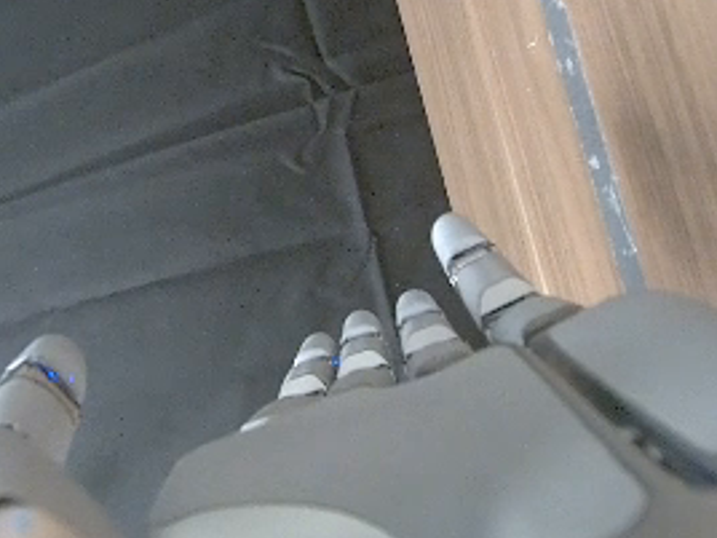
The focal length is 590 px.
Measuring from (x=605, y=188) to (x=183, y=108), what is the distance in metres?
0.368

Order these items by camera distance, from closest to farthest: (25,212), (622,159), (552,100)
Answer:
(622,159) < (552,100) < (25,212)

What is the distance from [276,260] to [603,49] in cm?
31.7

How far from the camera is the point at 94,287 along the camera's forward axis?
489 millimetres

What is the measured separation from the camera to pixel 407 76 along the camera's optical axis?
0.508 meters

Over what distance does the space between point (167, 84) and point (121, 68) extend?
0.047 m

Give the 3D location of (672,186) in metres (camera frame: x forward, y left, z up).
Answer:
(0.211, -0.099, 0.025)

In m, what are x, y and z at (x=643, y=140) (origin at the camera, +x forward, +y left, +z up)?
(0.220, -0.094, 0.041)

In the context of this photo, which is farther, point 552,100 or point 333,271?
point 333,271

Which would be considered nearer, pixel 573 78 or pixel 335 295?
pixel 573 78

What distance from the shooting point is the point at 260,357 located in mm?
491

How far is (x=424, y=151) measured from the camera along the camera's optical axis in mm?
505

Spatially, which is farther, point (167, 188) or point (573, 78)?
point (167, 188)

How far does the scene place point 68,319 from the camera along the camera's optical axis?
48.7 centimetres

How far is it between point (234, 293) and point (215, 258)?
3.2 centimetres

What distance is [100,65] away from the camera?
19.91 inches

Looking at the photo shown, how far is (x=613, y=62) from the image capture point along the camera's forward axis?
22.3cm

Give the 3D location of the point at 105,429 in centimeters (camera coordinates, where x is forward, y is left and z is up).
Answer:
(48.1, 21.5, -12.5)

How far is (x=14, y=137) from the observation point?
49.9cm

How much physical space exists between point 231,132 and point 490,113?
0.235m

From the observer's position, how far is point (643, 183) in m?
0.227

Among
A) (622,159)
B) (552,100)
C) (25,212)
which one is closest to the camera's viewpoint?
(622,159)

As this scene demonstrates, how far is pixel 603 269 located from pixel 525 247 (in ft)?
0.288
